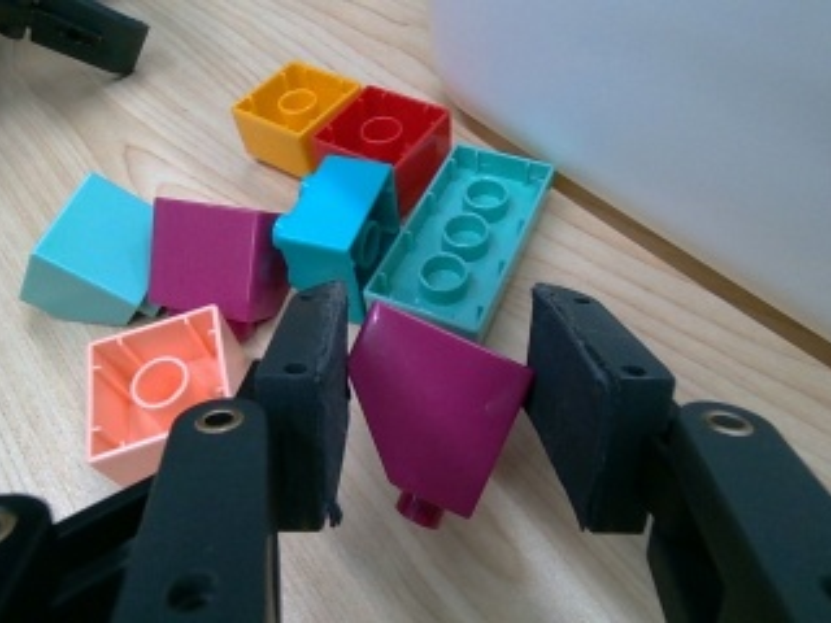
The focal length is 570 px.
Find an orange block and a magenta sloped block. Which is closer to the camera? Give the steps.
Orange block: at (289, 107), depth: about 18.9 cm
Magenta sloped block: at (216, 260), depth: about 14.6 cm
Comparison: 14.6 < 18.9
Closer: magenta sloped block
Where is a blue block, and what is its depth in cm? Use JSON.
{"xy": [336, 232], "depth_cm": 13.6}
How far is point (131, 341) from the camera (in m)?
0.133
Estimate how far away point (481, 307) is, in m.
0.144
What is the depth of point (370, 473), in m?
0.131
